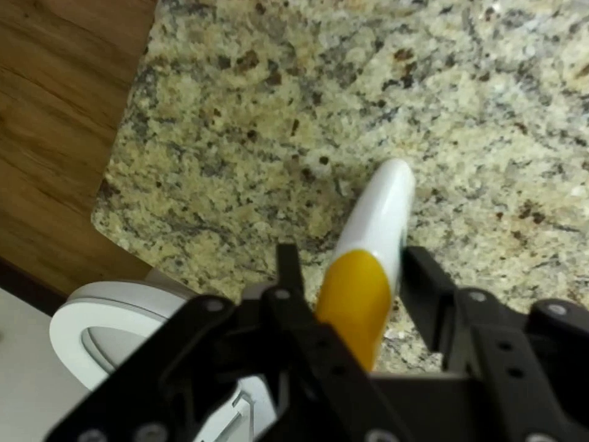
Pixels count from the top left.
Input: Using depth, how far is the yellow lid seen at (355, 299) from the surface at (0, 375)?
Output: 54.7 inches
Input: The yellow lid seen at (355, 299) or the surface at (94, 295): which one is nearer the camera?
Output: The yellow lid seen at (355, 299)
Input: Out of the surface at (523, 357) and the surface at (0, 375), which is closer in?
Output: The surface at (523, 357)
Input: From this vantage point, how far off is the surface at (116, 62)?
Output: 42.0 inches
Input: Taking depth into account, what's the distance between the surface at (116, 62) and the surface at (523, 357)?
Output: 45.6 inches
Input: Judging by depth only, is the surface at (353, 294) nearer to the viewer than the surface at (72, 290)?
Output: Yes
